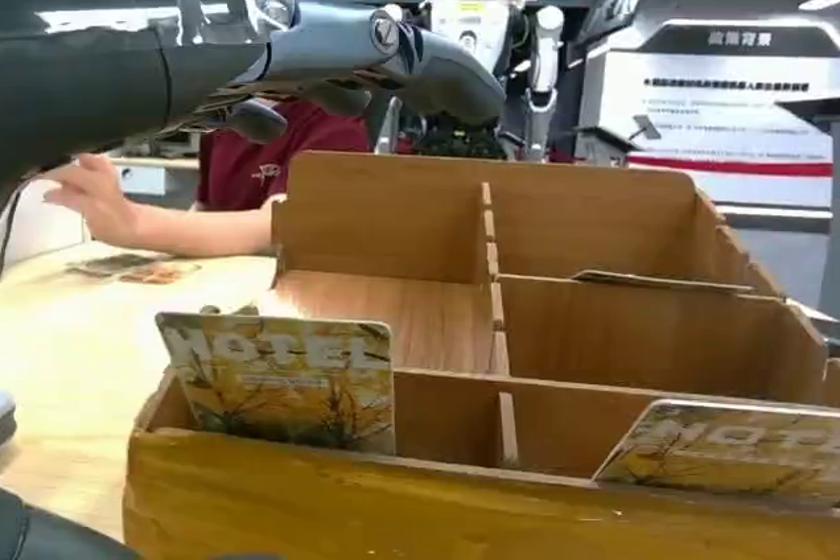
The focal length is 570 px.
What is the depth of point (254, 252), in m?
0.671
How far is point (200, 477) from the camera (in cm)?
14.0
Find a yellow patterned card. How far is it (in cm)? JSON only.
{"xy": [287, 378], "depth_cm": 13.4}
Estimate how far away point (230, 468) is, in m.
0.138
